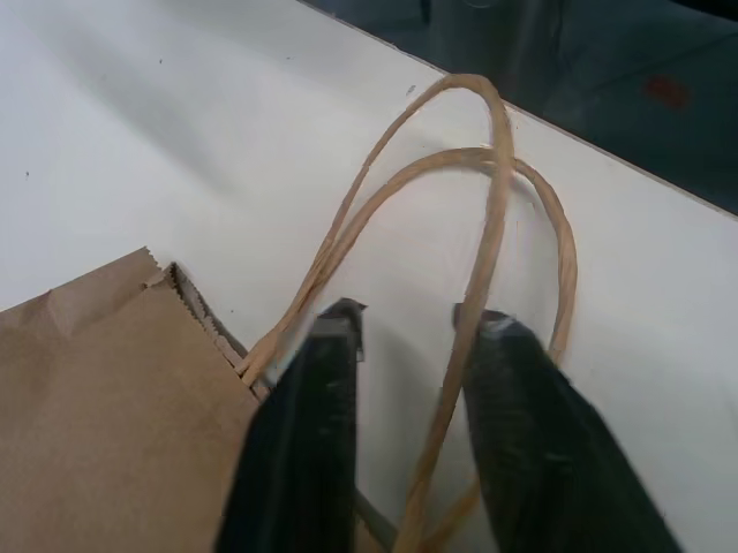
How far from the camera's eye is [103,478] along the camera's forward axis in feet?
0.418

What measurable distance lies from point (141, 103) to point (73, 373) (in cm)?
13.2

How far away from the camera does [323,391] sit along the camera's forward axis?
6.9 cm

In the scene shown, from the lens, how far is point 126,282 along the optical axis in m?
0.158

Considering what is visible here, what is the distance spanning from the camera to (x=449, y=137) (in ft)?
0.461

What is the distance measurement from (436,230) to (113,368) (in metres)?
0.109

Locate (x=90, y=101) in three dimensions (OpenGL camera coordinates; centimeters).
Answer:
(-14.2, 9.0, -22.7)

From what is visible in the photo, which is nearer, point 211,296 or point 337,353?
point 337,353

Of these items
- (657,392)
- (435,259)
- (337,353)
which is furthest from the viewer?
(435,259)

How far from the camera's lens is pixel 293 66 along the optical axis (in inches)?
6.98

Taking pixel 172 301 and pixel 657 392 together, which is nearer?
pixel 657 392

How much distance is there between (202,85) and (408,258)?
129 mm

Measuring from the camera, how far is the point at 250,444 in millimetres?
66

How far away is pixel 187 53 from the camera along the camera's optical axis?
205mm

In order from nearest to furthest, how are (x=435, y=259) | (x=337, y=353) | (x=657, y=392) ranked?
1. (x=337, y=353)
2. (x=657, y=392)
3. (x=435, y=259)

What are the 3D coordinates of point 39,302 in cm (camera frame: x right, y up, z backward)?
(-11.5, -0.8, -15.6)

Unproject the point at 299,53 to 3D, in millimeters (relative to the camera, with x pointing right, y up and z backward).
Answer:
(-28, 89, -178)

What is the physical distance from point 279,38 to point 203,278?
0.103m

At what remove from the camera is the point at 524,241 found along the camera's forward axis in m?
0.125

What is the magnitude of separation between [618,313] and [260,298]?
0.106 metres

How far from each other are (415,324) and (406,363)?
12mm

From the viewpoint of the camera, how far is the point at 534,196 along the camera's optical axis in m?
0.126

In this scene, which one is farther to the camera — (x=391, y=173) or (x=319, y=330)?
(x=391, y=173)
